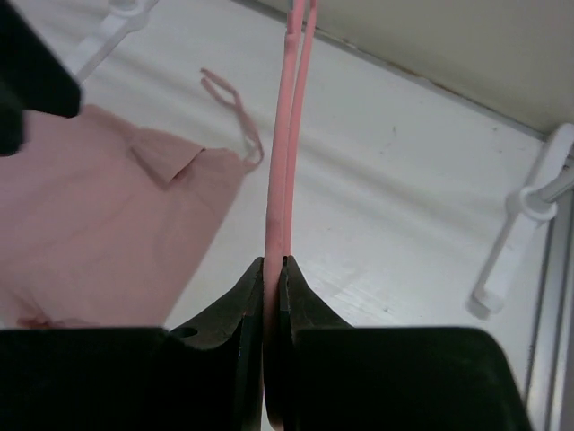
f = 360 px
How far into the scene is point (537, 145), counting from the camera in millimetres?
575 mm
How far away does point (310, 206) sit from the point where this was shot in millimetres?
477 mm
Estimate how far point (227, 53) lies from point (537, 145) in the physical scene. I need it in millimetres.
529 mm
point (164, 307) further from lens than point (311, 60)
Nope
